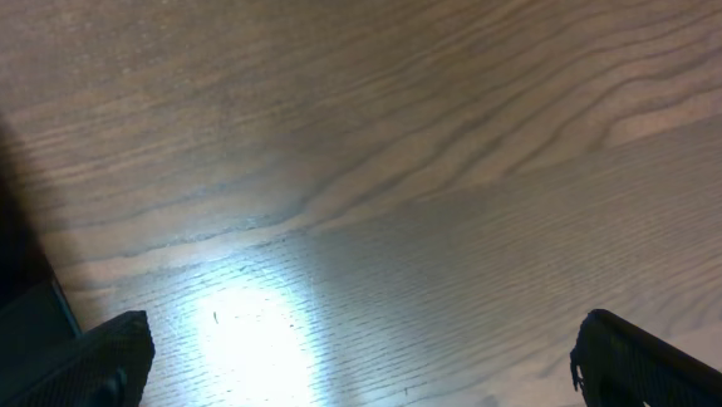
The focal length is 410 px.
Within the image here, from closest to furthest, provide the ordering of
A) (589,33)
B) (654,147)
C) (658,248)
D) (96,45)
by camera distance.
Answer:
(96,45) → (589,33) → (654,147) → (658,248)

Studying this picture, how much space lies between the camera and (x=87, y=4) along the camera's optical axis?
0.753ft

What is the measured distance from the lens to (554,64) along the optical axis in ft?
0.929

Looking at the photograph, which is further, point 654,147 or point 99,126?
point 654,147

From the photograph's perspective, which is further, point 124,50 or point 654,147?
point 654,147

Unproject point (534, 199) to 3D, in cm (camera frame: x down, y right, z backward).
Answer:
(-0.3, 12.8, -30.7)

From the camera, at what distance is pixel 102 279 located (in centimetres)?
27.1

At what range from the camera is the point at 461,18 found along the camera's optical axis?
266mm

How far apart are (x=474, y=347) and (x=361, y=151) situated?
0.603 feet

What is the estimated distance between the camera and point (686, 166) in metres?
0.320

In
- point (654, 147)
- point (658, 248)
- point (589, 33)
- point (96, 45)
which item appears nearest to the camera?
point (96, 45)

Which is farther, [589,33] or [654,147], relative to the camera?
[654,147]

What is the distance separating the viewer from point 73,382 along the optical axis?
6.8 centimetres

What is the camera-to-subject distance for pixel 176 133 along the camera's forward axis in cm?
25.6

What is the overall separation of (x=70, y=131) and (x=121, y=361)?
0.226 m

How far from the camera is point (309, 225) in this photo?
0.934ft

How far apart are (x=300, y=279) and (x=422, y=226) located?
9.6cm

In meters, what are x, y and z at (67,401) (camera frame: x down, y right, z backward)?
(0.033, -0.049, -0.066)

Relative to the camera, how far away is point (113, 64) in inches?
9.44

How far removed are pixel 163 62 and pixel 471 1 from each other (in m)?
0.199

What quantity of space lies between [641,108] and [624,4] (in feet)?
0.242

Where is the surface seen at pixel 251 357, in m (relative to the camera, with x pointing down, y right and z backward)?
(0.115, -0.082, -0.303)

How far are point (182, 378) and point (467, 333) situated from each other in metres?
0.221
